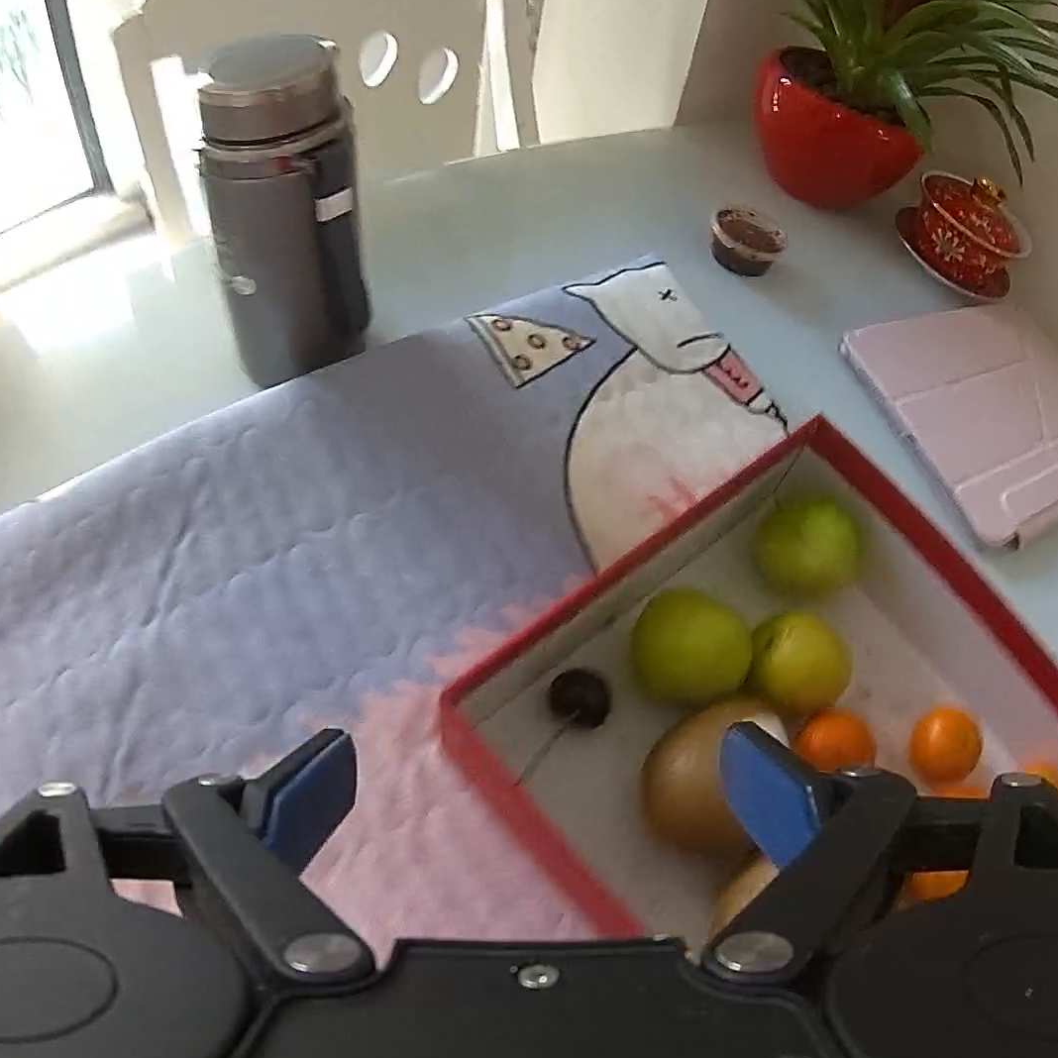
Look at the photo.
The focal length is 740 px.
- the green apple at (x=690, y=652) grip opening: 5 cm
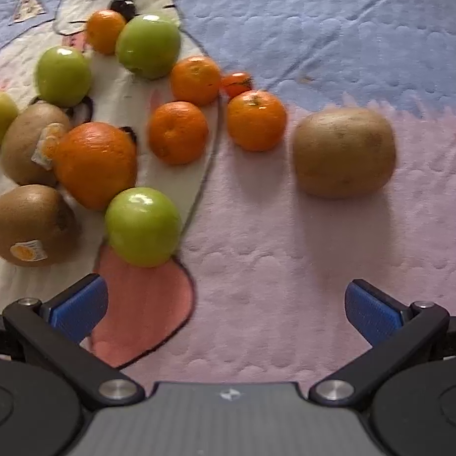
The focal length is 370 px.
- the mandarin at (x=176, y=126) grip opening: 4 cm
